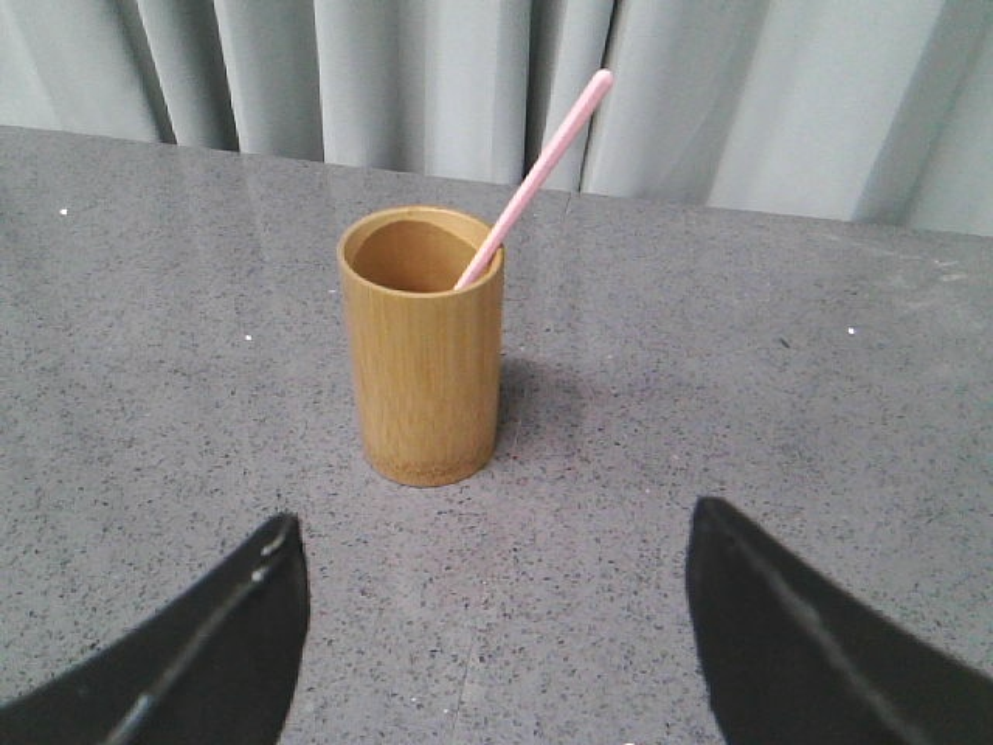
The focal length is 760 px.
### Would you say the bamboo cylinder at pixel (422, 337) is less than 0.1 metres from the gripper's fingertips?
No

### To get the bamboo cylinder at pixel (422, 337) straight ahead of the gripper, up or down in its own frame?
Down

